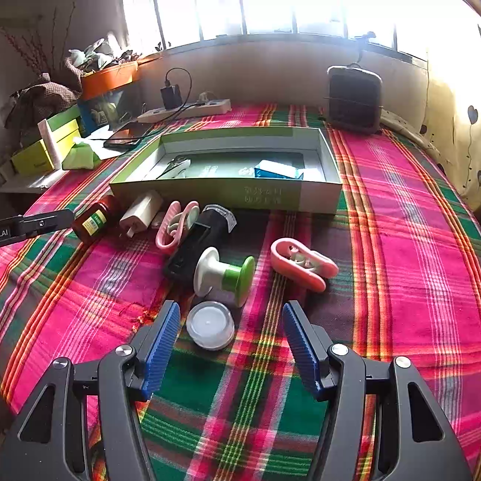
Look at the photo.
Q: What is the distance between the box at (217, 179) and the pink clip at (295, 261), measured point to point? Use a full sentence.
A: As the crow flies, the box at (217, 179) to the pink clip at (295, 261) is 3.9 inches.
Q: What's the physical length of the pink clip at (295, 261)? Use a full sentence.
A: The longest side of the pink clip at (295, 261) is approximately 1.8 inches.
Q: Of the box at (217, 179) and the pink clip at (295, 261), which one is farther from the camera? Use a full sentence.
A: Ranking the pink clip at (295, 261) and the box at (217, 179) by depth, the farther comes out as the box.
